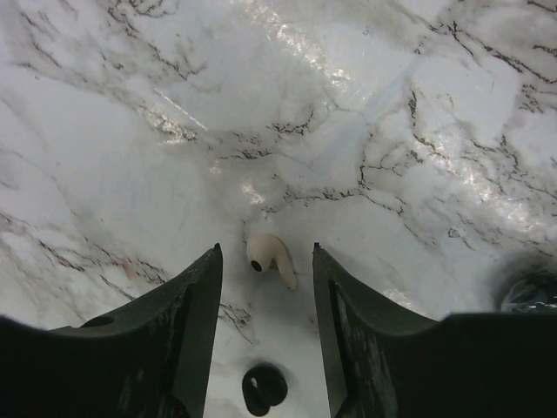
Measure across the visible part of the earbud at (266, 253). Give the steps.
Real span ≈ 2.5 cm
Endpoints: (247, 243), (293, 268)
Span in the image = √((293 - 247)² + (268 - 243)²) = 52 px
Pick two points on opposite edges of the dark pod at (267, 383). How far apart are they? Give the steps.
Real span ≈ 2.4 cm
Endpoints: (245, 401), (281, 373)
Span in the image = √((281 - 245)² + (401 - 373)²) = 46 px
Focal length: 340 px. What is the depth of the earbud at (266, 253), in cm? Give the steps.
Depth = focal length × real span / span in the image = 340 × 2.5 / 52 = 16.3 cm
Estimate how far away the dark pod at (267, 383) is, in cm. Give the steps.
Depth = focal length × real span / span in the image = 340 × 2.4 / 46 = 17.7 cm
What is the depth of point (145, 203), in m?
0.171
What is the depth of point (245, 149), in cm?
15.5
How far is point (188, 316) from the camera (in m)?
0.093
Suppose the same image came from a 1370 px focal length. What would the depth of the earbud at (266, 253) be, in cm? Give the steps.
Depth = focal length × real span / span in the image = 1370 × 2.5 / 52 = 65.9 cm
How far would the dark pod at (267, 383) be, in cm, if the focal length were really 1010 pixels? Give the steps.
Depth = focal length × real span / span in the image = 1010 × 2.4 / 46 = 52.7 cm
